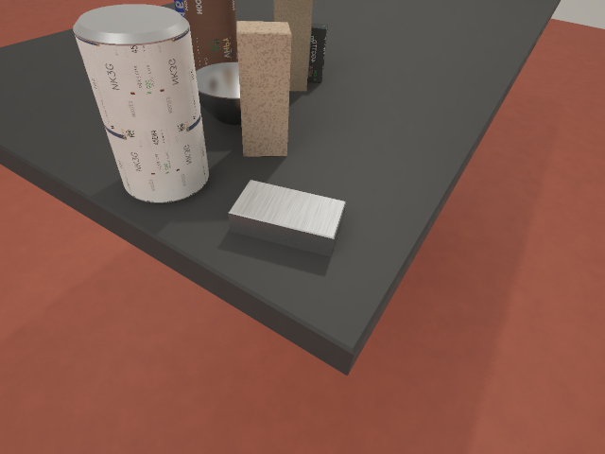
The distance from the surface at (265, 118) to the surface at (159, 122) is 100 mm.
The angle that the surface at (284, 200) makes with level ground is 0°.
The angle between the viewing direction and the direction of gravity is 46°.
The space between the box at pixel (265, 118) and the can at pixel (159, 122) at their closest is 36 mm.
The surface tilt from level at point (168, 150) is 90°.
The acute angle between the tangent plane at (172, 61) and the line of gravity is 0°.
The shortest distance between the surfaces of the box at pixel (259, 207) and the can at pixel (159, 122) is 38 mm.
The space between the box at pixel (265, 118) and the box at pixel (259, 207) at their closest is 58 mm.
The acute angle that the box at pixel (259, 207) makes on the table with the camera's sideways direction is 16°.
